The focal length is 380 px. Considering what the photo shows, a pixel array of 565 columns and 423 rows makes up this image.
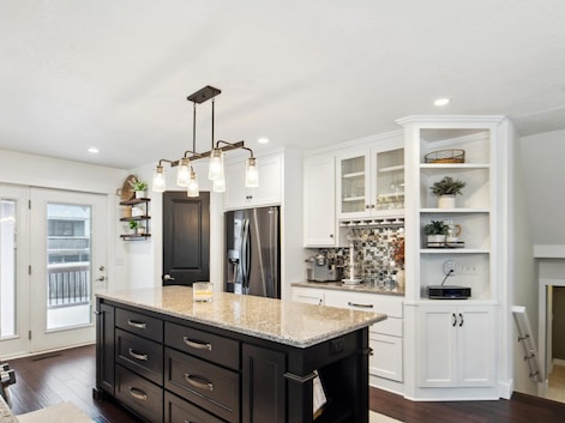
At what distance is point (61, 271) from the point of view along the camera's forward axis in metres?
4.84

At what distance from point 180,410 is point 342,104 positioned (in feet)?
8.05

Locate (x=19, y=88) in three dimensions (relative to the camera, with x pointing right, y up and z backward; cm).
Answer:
(-183, 86, -255)

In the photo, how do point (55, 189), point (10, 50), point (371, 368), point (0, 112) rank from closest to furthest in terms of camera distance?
point (10, 50) < point (0, 112) < point (371, 368) < point (55, 189)

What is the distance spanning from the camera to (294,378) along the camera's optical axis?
1.75m

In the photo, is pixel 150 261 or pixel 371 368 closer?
pixel 371 368

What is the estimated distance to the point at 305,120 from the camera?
3407 millimetres

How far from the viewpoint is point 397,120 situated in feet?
11.3

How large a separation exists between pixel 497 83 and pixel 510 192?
1225mm

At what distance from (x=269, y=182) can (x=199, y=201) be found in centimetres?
113

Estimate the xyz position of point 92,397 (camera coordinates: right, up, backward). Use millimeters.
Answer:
(-1641, -1607, -3207)

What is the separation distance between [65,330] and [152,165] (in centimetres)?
241

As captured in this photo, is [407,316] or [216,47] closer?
[216,47]

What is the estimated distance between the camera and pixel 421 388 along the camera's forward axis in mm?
3381

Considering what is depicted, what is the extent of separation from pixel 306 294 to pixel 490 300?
5.58 feet

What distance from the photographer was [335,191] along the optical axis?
4.27 m

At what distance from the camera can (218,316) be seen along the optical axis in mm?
2168

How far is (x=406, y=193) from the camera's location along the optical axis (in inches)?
138

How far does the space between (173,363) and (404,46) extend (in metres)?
2.34

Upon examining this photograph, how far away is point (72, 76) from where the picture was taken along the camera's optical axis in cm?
239

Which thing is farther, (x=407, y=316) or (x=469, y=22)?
(x=407, y=316)

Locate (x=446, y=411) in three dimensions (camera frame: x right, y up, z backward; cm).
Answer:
(131, -161, -315)

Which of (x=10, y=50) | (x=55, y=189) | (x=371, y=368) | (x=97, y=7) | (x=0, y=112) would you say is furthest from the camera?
(x=55, y=189)
